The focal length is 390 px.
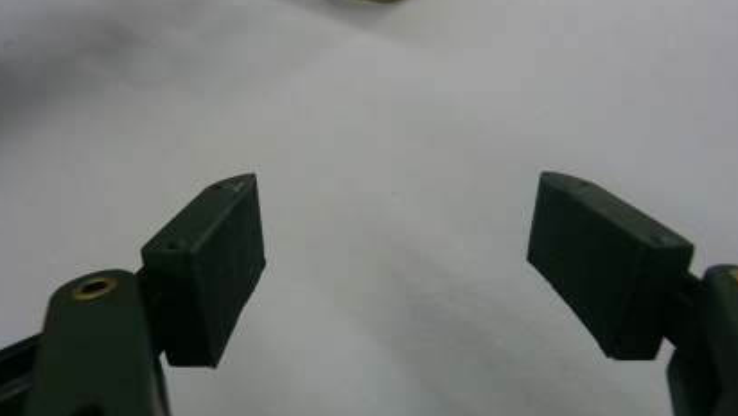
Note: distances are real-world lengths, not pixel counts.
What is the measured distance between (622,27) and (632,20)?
10 millimetres

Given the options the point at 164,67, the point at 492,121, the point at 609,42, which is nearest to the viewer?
the point at 492,121

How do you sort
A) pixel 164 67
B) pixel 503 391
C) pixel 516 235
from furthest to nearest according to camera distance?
pixel 164 67
pixel 516 235
pixel 503 391

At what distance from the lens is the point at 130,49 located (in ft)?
0.994

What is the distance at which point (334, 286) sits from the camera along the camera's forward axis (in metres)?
0.167

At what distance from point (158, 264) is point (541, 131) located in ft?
0.603

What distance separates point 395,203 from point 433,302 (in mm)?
51

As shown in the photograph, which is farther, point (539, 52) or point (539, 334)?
point (539, 52)

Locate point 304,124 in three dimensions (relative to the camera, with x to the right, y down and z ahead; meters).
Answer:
(-0.037, -0.048, 0.225)

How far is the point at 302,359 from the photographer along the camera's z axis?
0.152 meters

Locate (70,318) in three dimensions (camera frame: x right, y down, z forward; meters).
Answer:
(-0.047, 0.017, 0.061)

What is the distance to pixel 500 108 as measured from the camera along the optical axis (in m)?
0.209

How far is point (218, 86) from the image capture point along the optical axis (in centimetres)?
25.8

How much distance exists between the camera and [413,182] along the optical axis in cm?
19.1

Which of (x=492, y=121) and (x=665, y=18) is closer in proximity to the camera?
(x=492, y=121)

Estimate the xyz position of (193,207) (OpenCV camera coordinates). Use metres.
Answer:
(-0.039, 0.000, 0.086)

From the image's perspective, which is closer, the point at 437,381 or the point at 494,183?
the point at 437,381

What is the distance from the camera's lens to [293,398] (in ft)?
0.472

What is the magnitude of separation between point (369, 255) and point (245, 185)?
8.7 cm

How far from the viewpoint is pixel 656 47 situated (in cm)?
21.7

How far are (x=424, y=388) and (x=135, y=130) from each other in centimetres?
23.0

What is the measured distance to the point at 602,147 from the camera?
18.5 cm

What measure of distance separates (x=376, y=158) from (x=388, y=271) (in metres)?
0.064
